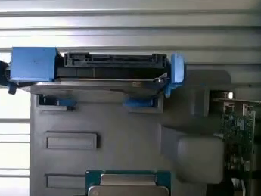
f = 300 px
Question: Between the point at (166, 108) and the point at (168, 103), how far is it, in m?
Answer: ~0.006 metres

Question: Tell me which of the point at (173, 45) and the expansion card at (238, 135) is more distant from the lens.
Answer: the point at (173, 45)

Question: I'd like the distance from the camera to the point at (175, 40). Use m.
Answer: ~0.337 metres

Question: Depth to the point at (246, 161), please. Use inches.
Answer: ~10.0 inches

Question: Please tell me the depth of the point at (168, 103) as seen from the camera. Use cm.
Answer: ~32.8 centimetres

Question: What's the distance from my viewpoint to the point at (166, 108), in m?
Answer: ~0.327 metres

